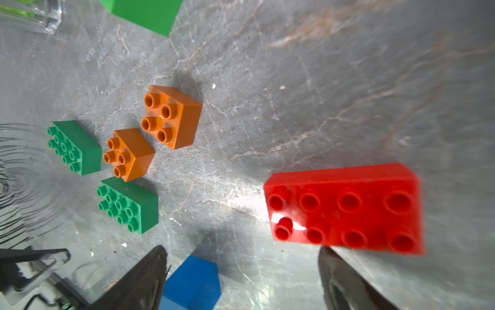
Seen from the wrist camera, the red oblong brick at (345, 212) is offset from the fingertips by 4.6 cm right.
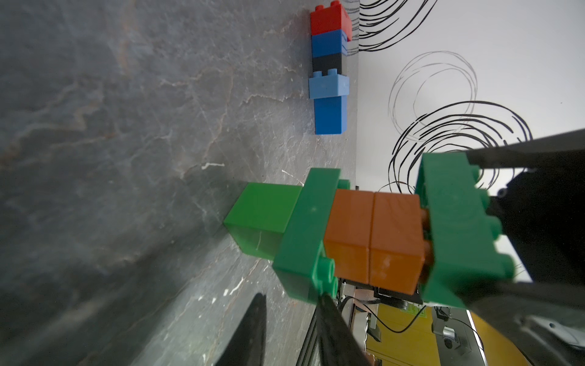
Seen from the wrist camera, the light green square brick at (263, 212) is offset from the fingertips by 1.5 cm left.
